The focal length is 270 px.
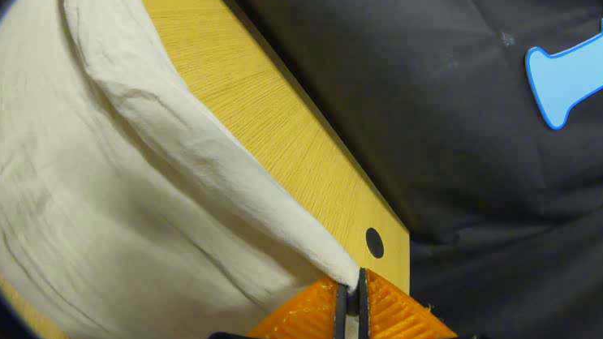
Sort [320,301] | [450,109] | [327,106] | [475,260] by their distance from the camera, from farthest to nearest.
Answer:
[475,260], [327,106], [450,109], [320,301]

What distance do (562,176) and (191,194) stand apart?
56.5 cm

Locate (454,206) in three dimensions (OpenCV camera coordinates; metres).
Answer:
(0.307, 0.089, 0.458)

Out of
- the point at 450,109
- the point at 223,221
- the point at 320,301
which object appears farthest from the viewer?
the point at 450,109

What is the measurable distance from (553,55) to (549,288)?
2.156ft

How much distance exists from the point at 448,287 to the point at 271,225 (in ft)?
2.298

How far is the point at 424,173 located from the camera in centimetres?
42.8

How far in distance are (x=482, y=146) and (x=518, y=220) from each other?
0.308 meters

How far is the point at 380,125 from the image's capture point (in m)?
0.393

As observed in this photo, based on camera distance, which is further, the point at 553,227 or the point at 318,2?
the point at 553,227

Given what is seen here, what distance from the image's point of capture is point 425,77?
1.002 feet

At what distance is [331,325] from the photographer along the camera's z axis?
7.4 cm

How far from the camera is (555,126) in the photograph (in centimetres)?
26.2

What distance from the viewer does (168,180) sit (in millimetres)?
123

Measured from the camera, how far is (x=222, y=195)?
0.117m

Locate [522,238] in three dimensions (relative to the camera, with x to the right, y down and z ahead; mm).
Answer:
(568, 221, 477)

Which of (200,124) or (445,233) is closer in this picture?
(200,124)

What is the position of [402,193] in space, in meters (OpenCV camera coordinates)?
(0.198, 0.055, 0.484)

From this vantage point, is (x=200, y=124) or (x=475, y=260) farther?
(x=475, y=260)

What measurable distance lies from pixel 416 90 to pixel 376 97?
0.063 metres

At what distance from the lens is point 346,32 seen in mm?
307

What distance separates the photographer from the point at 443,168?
40.0 cm

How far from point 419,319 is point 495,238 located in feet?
2.056
